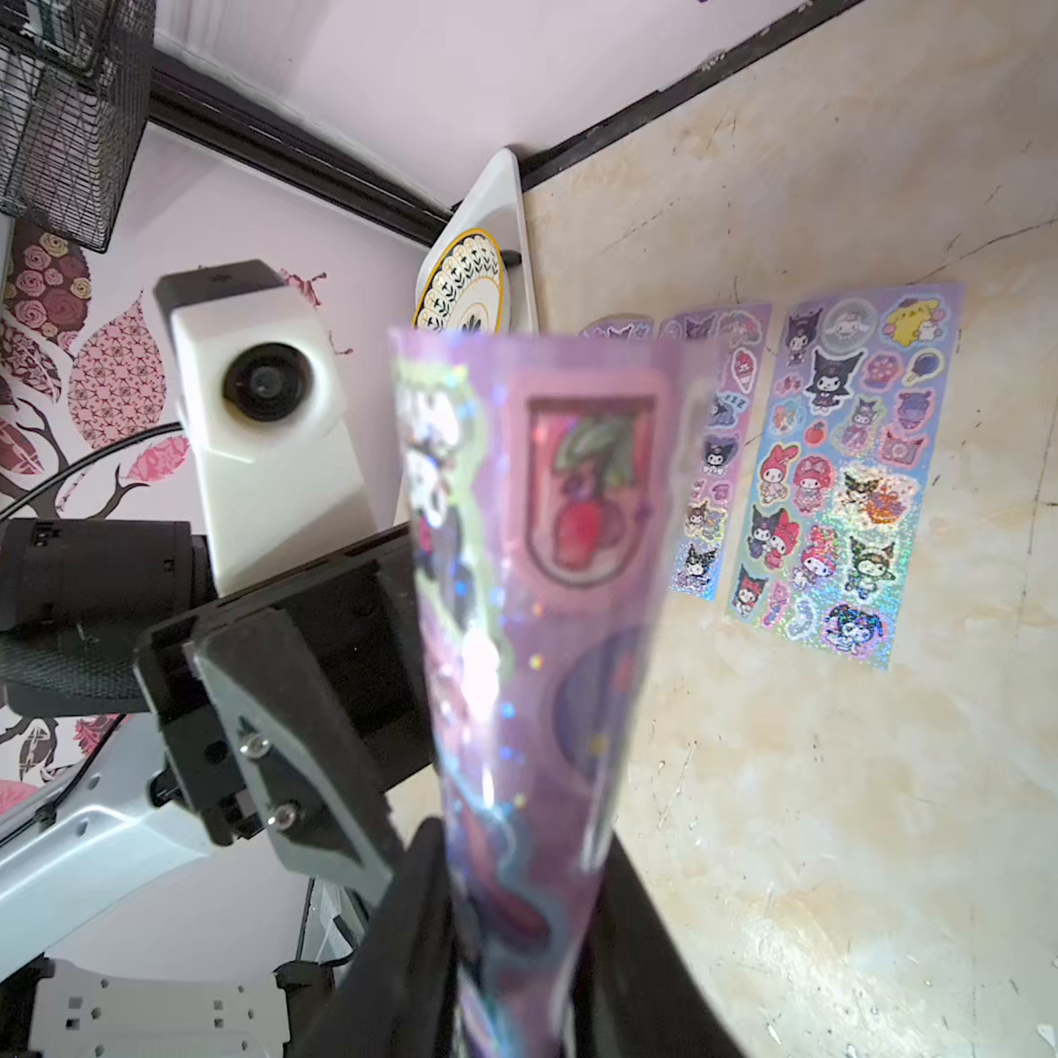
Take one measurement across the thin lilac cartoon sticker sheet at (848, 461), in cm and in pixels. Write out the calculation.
Actual size ≈ 8.4 cm
Opposite edges: (760, 444), (926, 477)
Size in pixels = √((926 − 760)² + (477 − 444)²) = 169 px
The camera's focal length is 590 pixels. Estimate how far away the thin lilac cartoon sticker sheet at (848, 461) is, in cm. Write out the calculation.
Distance = focal length × actual size ÷ size in pixels = 590 × 8.4 ÷ 169 = 29.3 cm
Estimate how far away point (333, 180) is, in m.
0.726
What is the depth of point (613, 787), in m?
0.061
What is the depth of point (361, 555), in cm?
17.6
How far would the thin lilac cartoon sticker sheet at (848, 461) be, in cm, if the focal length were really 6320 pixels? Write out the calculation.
Distance = focal length × actual size ÷ size in pixels = 6320 × 8.4 ÷ 169 = 314.1 cm
